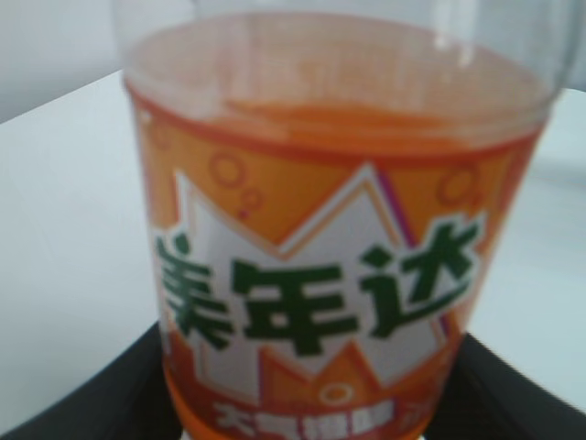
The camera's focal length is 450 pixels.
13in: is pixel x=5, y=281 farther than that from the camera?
no
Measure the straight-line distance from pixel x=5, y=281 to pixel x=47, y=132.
Roughly 17cm in a straight line.
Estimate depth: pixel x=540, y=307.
22cm.
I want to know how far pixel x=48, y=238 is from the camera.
That's 26cm.
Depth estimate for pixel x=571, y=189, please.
It's roughly 31cm from the lens.
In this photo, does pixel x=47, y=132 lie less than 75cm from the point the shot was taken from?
yes
